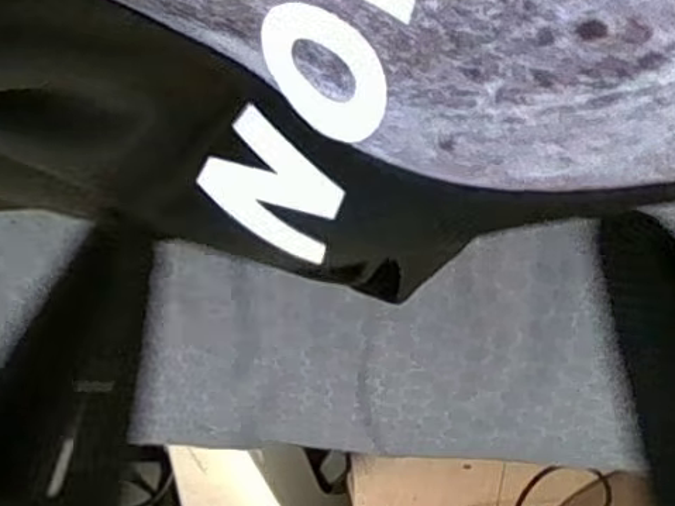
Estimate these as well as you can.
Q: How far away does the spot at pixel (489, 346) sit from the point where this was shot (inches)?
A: 8.8
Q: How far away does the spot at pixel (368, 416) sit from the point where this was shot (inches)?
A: 9.6
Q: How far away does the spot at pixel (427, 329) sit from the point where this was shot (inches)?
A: 8.7
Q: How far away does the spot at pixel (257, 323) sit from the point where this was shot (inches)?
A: 8.7
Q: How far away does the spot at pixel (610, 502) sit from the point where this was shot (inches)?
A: 40.5
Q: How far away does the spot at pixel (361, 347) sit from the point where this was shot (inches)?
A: 8.9
